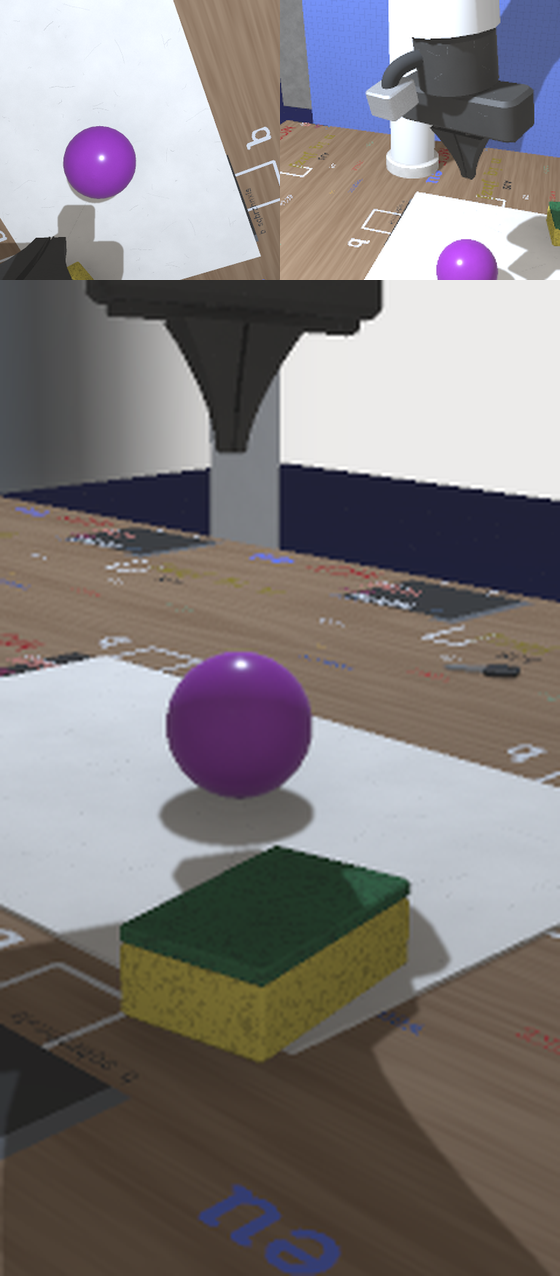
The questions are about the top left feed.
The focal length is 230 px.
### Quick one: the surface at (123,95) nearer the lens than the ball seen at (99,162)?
no

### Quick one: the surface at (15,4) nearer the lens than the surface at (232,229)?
yes

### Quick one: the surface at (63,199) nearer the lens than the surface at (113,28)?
no

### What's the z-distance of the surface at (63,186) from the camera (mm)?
251

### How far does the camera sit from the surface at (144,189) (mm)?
253

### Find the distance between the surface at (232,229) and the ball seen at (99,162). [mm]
185

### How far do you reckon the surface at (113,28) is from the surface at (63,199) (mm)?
189

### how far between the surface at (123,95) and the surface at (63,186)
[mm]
122

